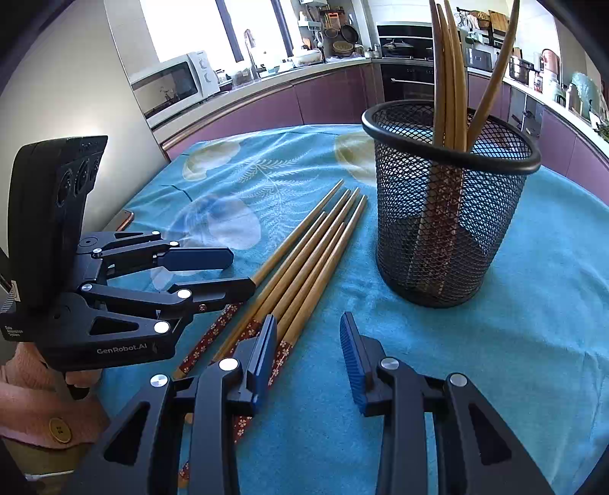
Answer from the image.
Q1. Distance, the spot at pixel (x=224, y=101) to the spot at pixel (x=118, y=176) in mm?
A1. 470 mm

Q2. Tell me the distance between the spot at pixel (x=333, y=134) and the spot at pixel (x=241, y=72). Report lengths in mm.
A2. 1372 mm

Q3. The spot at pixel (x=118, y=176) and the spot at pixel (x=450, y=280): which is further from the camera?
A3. The spot at pixel (x=118, y=176)

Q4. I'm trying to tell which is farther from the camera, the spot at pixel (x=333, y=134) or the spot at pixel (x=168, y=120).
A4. The spot at pixel (x=168, y=120)

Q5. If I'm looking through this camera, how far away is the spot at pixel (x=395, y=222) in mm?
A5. 106 mm

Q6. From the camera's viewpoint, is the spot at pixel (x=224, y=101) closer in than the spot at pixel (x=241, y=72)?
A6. Yes

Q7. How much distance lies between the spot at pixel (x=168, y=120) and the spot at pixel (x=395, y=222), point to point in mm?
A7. 950 mm

